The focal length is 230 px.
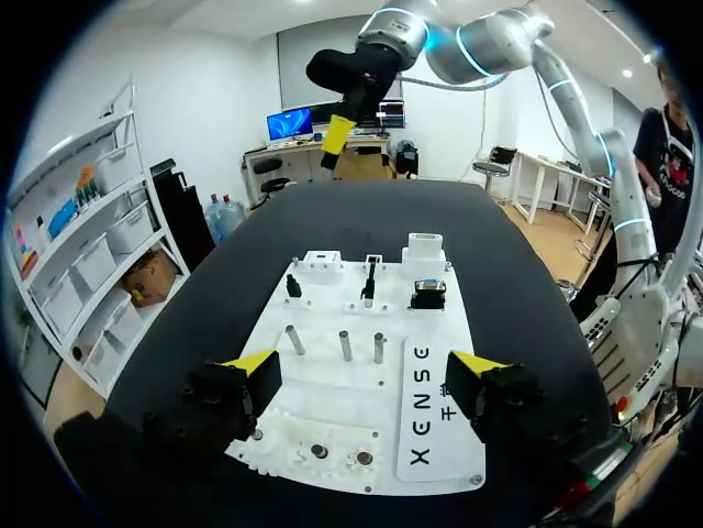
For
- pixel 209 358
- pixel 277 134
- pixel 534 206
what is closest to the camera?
pixel 209 358

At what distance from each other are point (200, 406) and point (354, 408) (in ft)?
0.51

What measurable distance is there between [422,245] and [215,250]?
429mm

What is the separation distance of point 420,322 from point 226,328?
0.806ft

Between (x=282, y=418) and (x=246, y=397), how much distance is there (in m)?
0.13

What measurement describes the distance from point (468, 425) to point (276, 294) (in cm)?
28.1

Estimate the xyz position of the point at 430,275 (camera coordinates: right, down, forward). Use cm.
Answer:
(9.3, 0.9, 30.9)

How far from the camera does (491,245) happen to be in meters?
0.39

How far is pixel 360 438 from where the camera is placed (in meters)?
0.15

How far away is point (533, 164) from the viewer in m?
2.16

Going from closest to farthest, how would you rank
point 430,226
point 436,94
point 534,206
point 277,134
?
point 430,226, point 534,206, point 436,94, point 277,134

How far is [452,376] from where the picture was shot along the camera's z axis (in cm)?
9.9

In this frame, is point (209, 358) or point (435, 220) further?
point (435, 220)

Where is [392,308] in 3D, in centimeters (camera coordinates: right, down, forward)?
(3.7, 4.8, 27.5)

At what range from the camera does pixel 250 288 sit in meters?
0.33

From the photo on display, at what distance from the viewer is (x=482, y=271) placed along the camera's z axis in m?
0.33

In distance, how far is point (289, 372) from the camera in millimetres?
208

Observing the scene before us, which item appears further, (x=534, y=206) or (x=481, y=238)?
(x=534, y=206)

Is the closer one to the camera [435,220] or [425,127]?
[435,220]

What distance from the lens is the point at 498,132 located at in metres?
2.23

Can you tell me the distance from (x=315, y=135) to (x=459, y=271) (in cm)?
272.3

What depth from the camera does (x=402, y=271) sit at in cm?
31.8

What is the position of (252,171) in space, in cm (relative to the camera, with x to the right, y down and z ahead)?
(-134.6, -119.5, 242.1)
